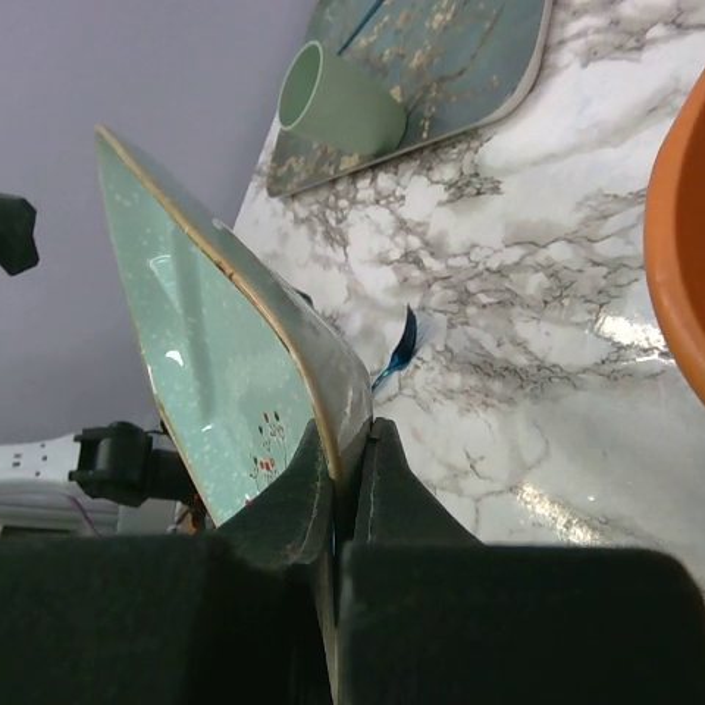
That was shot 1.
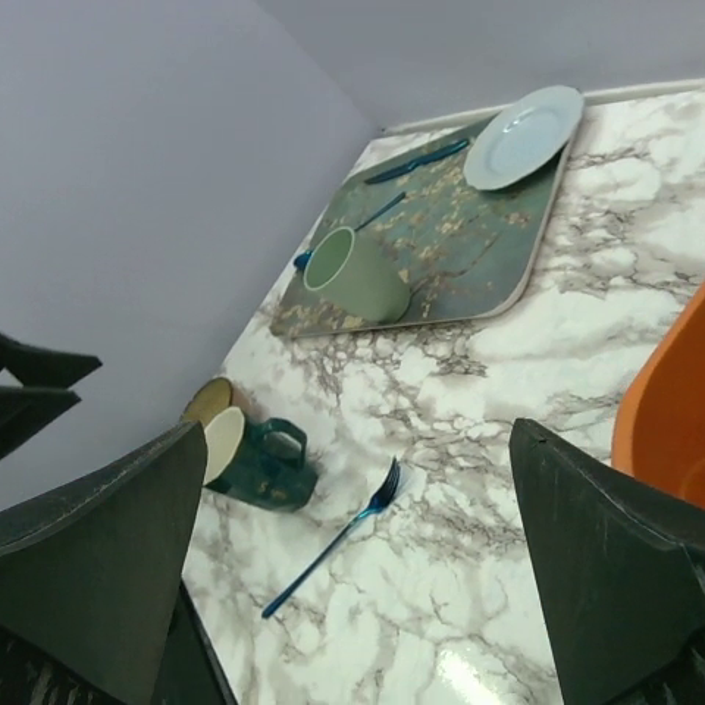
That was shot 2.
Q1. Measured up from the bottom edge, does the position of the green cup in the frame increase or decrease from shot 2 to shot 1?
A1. increase

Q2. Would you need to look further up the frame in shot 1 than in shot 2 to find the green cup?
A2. yes

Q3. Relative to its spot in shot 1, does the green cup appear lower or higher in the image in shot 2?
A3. lower

